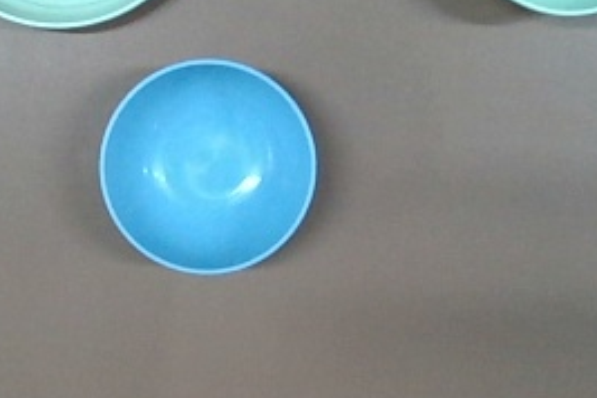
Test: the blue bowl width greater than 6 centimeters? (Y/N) Y
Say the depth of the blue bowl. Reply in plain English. Its depth is about 58.9 centimeters.
